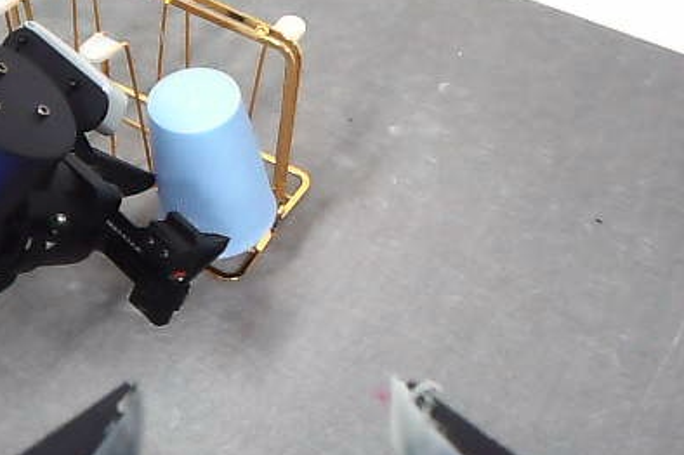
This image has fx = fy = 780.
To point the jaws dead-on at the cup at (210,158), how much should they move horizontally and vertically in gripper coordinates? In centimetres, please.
4.2 to the left / 4.4 down
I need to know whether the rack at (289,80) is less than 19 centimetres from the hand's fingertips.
No
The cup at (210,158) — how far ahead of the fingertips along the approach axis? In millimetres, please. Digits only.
334
